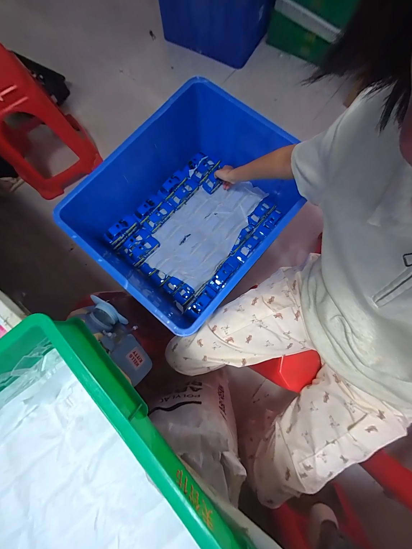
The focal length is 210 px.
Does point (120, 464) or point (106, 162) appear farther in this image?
point (106, 162)

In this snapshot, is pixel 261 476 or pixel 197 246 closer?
pixel 261 476

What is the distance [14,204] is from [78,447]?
155.0cm

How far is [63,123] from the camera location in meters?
0.97

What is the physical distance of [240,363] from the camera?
1.716 ft

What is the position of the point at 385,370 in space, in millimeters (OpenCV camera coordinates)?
(284, 152, 327)

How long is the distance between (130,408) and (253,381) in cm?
84.5

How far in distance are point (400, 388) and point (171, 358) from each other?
466 millimetres

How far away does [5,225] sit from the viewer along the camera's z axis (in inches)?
36.60

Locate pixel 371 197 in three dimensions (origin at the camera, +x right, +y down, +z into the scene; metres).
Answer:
(0.199, -0.093, 0.249)

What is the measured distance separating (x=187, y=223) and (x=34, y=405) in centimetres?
64.9

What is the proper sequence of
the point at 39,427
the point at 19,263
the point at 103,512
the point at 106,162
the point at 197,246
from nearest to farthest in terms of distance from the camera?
the point at 103,512, the point at 39,427, the point at 106,162, the point at 197,246, the point at 19,263

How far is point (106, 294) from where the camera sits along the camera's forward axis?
2.402ft

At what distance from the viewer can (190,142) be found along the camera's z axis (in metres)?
0.77

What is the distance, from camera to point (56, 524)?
234 millimetres

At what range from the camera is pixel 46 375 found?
298 millimetres

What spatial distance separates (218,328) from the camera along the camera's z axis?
20.36 inches

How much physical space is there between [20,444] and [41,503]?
0.07m

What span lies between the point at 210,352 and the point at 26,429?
346mm

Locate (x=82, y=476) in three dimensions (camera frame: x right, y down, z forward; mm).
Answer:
(-147, 240, 246)

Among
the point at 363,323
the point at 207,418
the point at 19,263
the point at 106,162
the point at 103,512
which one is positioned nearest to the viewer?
the point at 103,512

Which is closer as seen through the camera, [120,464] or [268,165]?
[120,464]

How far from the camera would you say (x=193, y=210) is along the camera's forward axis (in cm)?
79.3
